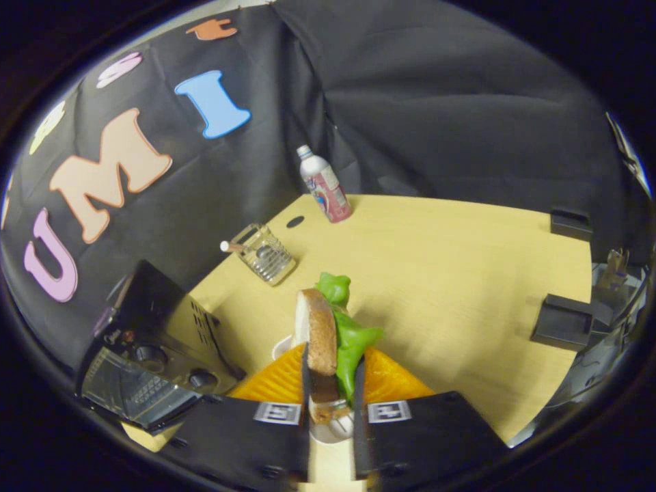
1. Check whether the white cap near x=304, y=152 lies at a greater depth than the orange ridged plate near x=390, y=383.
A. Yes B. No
A. Yes
